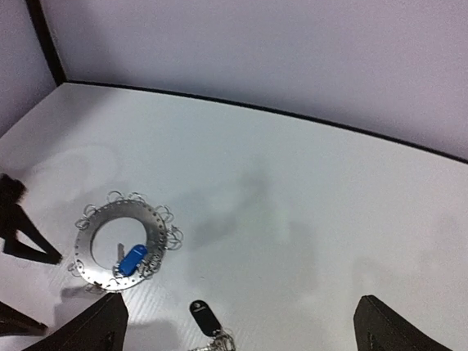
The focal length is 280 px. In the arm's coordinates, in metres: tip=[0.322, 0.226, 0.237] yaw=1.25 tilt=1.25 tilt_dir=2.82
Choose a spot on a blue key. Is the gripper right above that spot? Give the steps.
Blue key: pixel (137, 254)
Where the gripper would land: below the image
Offset right in the image ≈ -0.136 m
Offset up in the image ≈ 0.136 m
Image right, in the arm's axes = (cos(yaw), sin(yaw)) = (cos(1.25), sin(1.25)) = (0.315, 0.949)
Image up, in the arm's axes = (-sin(yaw), cos(yaw)) = (-0.949, 0.315)
Move = offset right × image right + offset up × image up = -0.136 × (0.315, 0.949) + 0.136 × (-0.949, 0.315) = (-0.172, -0.086) m
New position = tip + move = (0.322, 0.226) + (-0.172, -0.086) = (0.150, 0.140) m
Length of the move = √((-0.172)² + (-0.086)²) = 0.192 m
Lined up (within 0.02 m)? 0.192 ≥ 0.02, so no
